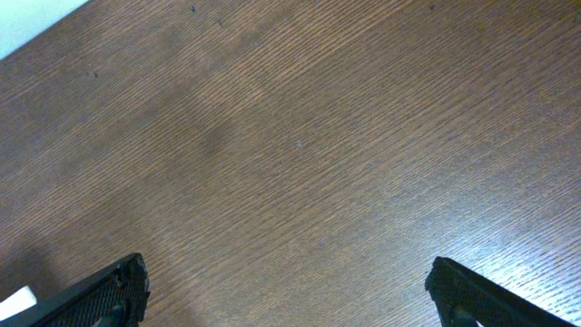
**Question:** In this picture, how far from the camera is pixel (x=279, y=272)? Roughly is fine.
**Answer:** 22 cm

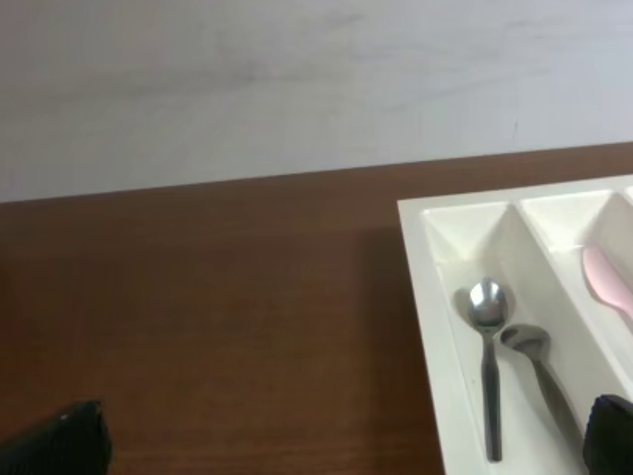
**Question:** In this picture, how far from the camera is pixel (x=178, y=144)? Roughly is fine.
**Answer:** 64 cm

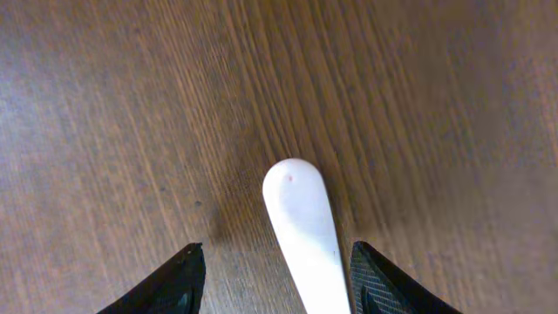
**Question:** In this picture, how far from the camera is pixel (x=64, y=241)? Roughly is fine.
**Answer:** 10 cm

